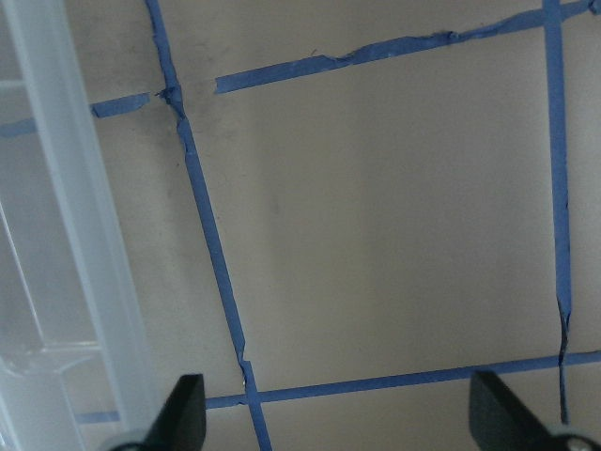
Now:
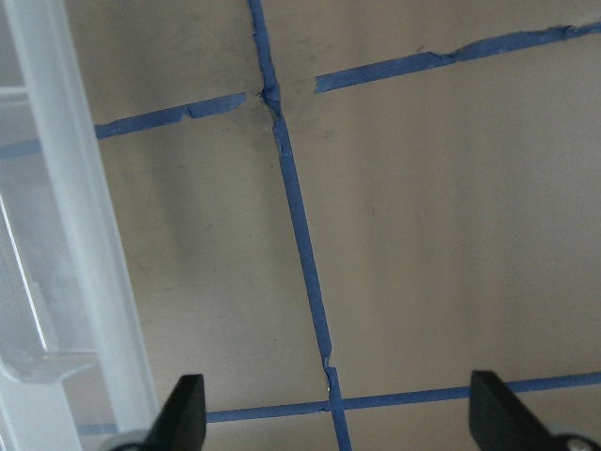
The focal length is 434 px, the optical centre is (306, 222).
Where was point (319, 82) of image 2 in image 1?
[219, 83]
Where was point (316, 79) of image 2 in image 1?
[216, 80]
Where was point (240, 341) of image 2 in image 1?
[156, 337]
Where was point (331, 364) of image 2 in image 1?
[245, 358]
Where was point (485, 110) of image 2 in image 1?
[377, 112]
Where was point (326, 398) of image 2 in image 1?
[242, 392]
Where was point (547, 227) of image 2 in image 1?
[442, 225]
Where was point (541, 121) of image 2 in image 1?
[431, 123]
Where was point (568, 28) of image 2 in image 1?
[451, 34]
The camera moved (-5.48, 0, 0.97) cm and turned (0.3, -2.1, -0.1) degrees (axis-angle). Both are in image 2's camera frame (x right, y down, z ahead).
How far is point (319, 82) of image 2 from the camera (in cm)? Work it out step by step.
Same point in image 1: (219, 83)
Lens distortion: small
Corrected for the turn = (219, 83) rotated by (-0.3, 2.1, 0.1) degrees = (236, 86)
Shift in x = 236 - 319 = -83 px
Pixels from centre = 236 - 306 = -70 px
Depth = (focal length * move right - pixels from centre * move ahead) / shift = (434 * (-5.48) - (-70) * 0.97) / (-83) = (-2378.32 - (-67.9)) / (-83) = -2310.42 / (-83) = 27.8 cm
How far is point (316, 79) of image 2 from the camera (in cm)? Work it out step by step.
Same point in image 1: (216, 80)
Lens distortion: small
Corrected for the turn = (216, 80) rotated by (-0.3, 2.1, 0.1) degrees = (233, 83)
Shift in x = 233 - 316 = -83 px
Pixels from centre = 233 - 306 = -73 px
Depth = (focal length * move right - pixels from centre * move ahead) / shift = (434 * (-5.48) - (-73) * 0.97) / (-83) = (-2378.32 - (-70.81)) / (-83) = -2307.51 / (-83) = 27.8 cm
